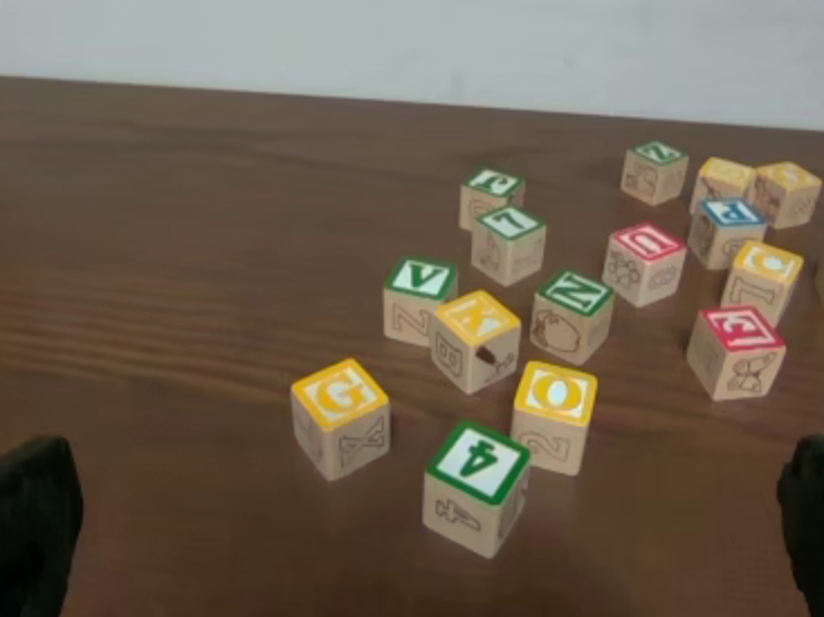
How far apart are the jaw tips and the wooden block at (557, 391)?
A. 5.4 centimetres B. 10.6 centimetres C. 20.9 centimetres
C.
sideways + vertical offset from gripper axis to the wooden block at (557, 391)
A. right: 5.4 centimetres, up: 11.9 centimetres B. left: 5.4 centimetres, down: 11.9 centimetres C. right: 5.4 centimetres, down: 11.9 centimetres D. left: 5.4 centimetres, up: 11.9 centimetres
C.
